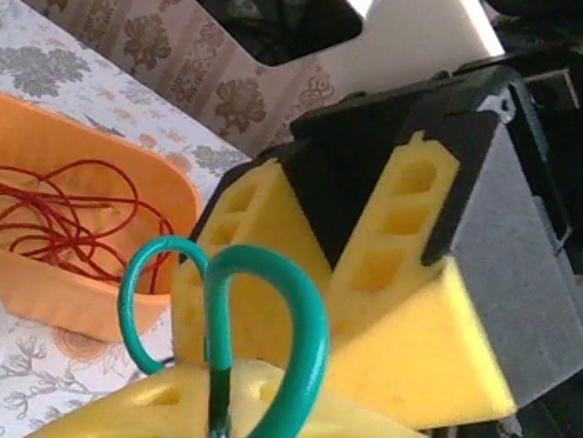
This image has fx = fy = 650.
1. What's the range from the camera to the orange plastic tray at <29, 280>? Report lengths in mm. Reply in plain English.
The camera is 388 mm from the orange plastic tray at <29, 280>.
2. Can you tell how far the spot at <17, 160> is from the camera? Report lengths in mm. Reply in plain English.
Its depth is about 509 mm.
3. Is it the spot at <498, 157> or the spot at <70, 243> that's farther from the camera? Reply in plain English.
The spot at <70, 243> lies farther out.
4. Depth-wise, which is further back, the spot at <367, 290> or the spot at <338, 430>? Reply in plain English.
The spot at <367, 290> is deeper.
5. camera to the spot at <548, 292> distance pls
Report lengths in mm. Reply in plain English.
142 mm from the camera.
6. From this vantage point, how far off is the spot at <453, 162>? Report lengths in mm. Reply in plain English.
Maybe 135 mm.
7. If I drew a straight line from the orange plastic tray at <29, 280> to the spot at <453, 162>, how long would it be? Report lengths in mm. Reply in plain English.
Around 323 mm, point to point.
